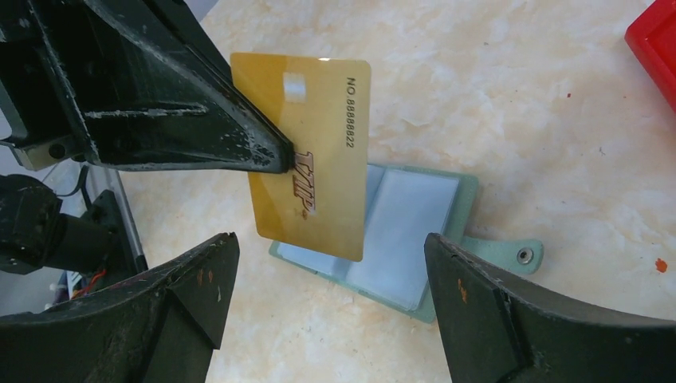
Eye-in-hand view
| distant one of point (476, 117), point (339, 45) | point (339, 45) |
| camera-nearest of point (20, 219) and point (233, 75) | point (233, 75) |
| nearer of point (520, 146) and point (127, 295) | point (127, 295) |
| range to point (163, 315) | 0.09 metres |
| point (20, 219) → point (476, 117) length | 0.43 metres |
